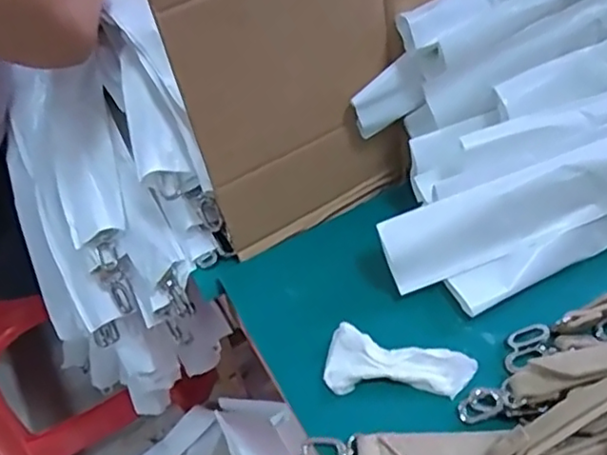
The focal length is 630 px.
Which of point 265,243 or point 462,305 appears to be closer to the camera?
point 462,305

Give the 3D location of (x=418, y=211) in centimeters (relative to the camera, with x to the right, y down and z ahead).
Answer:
(8.3, -1.1, 45.6)

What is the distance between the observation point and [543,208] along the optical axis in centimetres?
46.0

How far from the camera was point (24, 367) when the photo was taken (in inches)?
48.76

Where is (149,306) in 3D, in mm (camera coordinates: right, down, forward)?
(-133, 68, 548)

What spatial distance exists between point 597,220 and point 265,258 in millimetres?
253

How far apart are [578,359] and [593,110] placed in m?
0.19

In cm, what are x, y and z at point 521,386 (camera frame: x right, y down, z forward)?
(13.8, 10.1, 39.9)

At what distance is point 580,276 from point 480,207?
0.10 meters

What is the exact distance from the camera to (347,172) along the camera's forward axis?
52.5cm

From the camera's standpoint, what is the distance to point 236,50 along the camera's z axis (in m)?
0.43

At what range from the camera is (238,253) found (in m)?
0.51

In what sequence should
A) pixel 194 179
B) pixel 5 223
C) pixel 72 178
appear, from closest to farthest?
pixel 194 179
pixel 72 178
pixel 5 223

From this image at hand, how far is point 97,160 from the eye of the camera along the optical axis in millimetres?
579

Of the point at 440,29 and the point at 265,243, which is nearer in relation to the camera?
the point at 440,29

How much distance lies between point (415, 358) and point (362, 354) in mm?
37

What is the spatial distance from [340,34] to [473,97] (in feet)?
0.37

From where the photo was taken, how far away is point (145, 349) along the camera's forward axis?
0.65m

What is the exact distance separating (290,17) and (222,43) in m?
0.05

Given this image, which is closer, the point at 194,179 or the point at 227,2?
the point at 227,2

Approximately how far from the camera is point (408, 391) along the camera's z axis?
16.74 inches

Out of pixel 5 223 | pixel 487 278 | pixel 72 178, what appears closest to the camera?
pixel 487 278

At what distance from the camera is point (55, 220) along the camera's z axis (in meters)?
0.60
